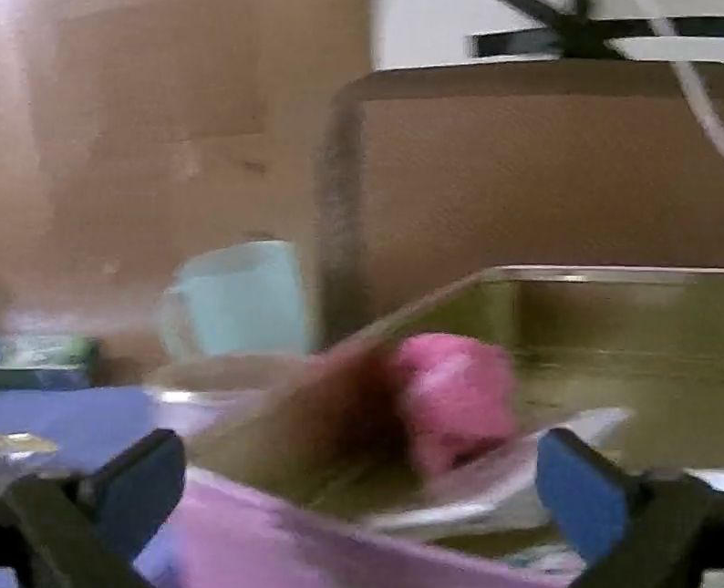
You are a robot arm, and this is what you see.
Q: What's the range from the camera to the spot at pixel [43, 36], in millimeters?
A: about 524 millimeters
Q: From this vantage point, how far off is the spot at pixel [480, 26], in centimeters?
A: about 49.7 centimeters
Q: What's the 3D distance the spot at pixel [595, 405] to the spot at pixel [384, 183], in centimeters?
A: about 22.6 centimeters
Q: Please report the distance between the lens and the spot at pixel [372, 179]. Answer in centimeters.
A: about 49.9 centimeters
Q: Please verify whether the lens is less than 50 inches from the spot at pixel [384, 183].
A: yes
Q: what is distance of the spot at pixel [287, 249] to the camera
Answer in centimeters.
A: about 47.1 centimeters
